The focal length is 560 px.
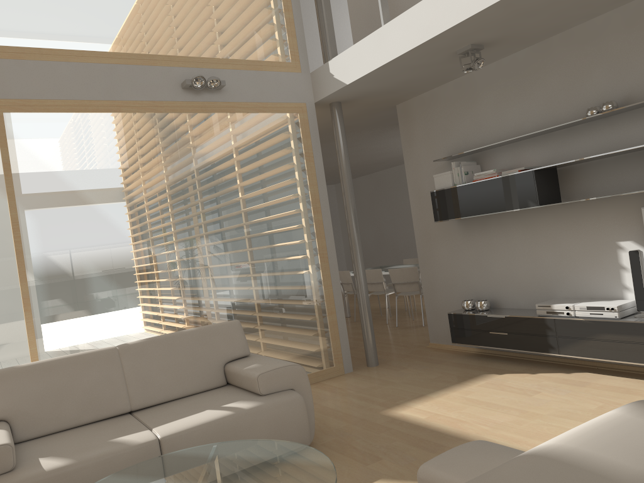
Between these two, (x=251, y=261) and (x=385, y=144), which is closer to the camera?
(x=251, y=261)

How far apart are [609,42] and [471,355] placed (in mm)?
3022

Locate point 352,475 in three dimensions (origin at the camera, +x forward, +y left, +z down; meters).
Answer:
(3.13, -0.17, 1.32)

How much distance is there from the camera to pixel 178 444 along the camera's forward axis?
9.95 ft

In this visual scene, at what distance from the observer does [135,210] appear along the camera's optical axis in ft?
14.9

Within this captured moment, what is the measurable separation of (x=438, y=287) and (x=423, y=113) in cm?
185

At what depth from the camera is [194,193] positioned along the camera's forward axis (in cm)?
483

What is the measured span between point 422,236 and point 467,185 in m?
1.14

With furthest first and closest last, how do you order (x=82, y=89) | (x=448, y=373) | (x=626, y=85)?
(x=448, y=373) > (x=82, y=89) > (x=626, y=85)

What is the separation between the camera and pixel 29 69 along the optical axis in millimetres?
4216

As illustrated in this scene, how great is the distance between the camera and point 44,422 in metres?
3.27

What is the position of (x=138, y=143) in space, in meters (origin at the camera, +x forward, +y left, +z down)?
(4.61, 1.51, -0.81)

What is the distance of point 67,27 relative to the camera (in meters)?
4.38

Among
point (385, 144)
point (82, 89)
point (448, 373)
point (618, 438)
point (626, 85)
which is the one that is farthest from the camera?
point (385, 144)

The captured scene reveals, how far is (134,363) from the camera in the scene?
11.9 feet

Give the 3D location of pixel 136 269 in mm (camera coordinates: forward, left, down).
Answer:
(4520, 1506, 227)

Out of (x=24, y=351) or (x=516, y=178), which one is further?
(x=516, y=178)

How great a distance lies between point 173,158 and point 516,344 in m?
3.34

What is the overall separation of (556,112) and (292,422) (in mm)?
3223

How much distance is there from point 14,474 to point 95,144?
8.46 ft

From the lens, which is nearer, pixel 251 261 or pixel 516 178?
pixel 516 178

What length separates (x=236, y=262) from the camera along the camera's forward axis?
4.98 m

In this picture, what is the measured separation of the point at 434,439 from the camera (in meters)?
3.49
